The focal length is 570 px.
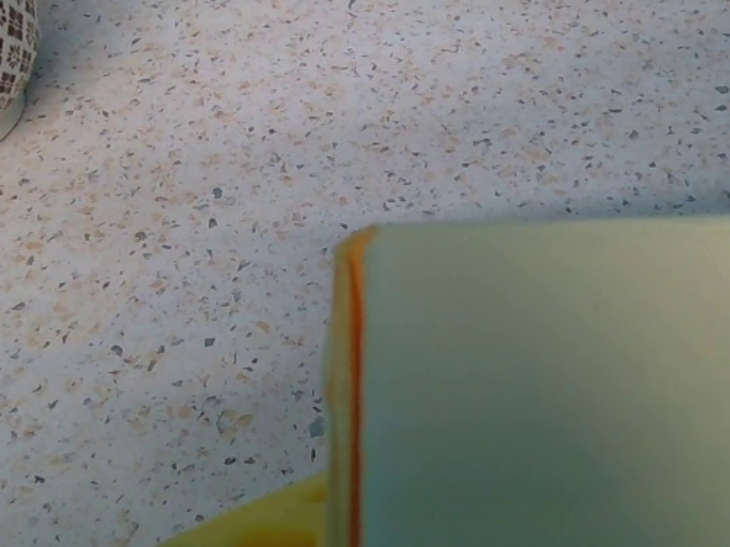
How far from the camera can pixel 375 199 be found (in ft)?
0.575

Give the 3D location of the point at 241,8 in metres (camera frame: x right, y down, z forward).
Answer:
(-0.050, -0.108, 0.233)

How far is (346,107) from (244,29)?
62 millimetres

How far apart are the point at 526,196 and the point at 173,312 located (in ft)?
0.356

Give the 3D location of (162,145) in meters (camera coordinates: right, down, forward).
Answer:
(-0.069, -0.044, 0.196)

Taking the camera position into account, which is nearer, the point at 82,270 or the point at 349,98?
the point at 82,270

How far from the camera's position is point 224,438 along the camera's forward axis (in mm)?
140

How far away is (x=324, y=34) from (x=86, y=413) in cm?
15.8

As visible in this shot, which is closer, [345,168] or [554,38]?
[345,168]

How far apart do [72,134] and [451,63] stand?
0.137 meters

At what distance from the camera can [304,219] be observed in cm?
17.3

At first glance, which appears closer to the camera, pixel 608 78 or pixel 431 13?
pixel 608 78

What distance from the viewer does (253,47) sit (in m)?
0.219

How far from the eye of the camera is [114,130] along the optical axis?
7.92 inches

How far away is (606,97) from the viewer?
7.47 inches

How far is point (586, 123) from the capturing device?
0.185m

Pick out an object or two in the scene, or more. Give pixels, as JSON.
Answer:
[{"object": "raised box panel", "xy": [597, 436]}]

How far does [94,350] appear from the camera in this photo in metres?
0.156
